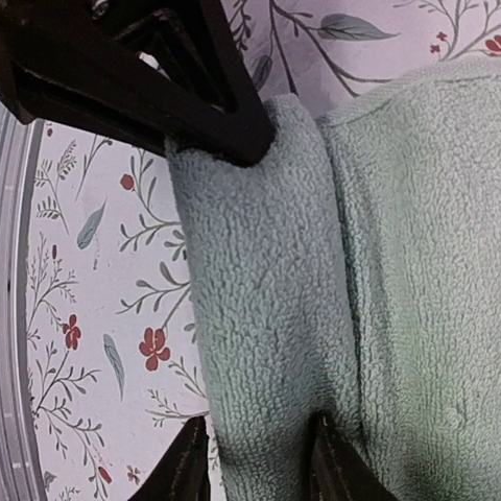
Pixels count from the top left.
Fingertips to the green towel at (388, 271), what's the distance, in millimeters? Around 58 mm
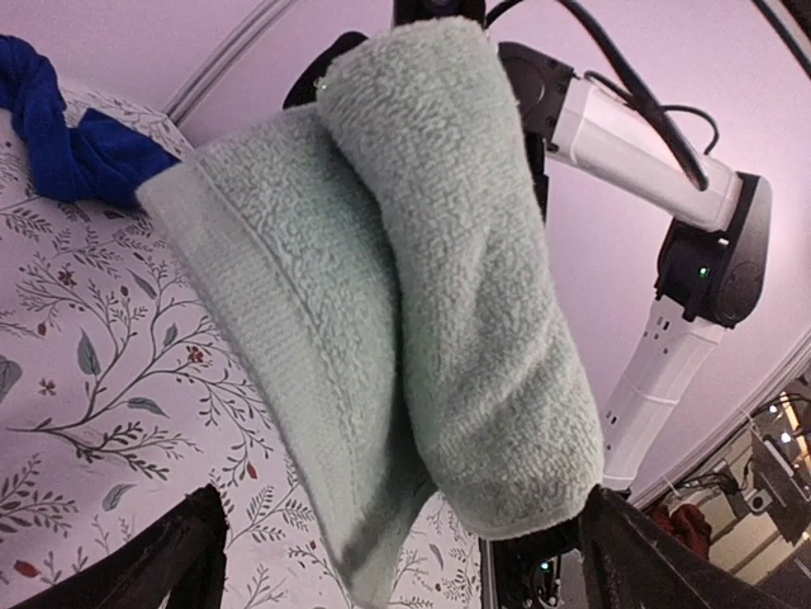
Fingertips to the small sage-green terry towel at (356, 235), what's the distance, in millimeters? Around 66 mm
